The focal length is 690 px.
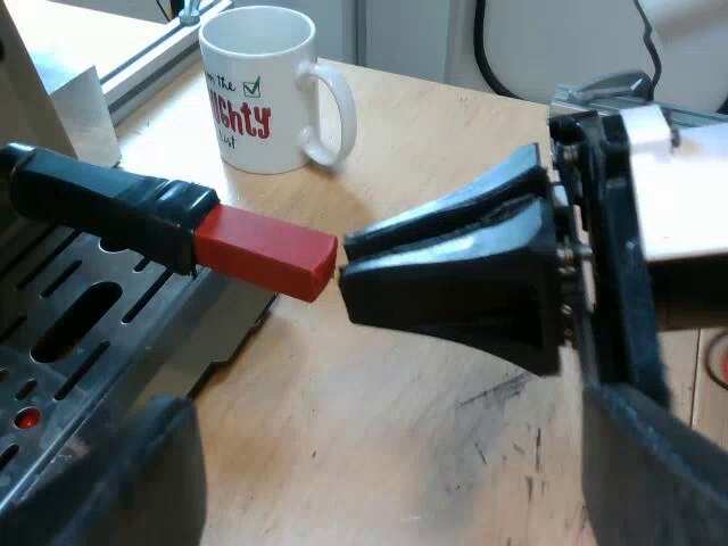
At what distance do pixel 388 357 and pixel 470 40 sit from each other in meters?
1.148

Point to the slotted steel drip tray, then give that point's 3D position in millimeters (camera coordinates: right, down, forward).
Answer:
(68, 330), at (-148, 20, 339)

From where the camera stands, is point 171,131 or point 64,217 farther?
point 171,131

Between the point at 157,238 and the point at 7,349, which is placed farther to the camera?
the point at 7,349

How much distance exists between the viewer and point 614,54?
51.75 inches

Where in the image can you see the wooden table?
(375,433)

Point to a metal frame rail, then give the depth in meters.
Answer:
(149, 56), 0.594 meters

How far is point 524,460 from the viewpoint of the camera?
0.350 metres

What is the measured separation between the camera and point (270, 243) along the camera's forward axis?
0.763 ft

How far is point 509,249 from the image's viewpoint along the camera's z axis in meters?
0.192

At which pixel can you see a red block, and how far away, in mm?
[264,250], 231 mm

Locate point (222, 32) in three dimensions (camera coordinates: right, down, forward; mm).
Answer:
(-109, -187, 504)

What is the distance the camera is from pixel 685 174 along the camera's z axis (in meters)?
0.185

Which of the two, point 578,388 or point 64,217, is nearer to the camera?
point 64,217

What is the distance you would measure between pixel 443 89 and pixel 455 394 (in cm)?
34.1

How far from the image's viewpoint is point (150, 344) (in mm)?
328

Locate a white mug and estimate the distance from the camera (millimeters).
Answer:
(258,85), 470 millimeters

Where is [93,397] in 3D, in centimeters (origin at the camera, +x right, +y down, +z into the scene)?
(-12.2, 4.7, 30.5)

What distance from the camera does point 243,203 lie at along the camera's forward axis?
1.635 feet

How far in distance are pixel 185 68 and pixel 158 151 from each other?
0.133 meters

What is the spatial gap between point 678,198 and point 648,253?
0.055 ft

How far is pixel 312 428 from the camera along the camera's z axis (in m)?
0.362
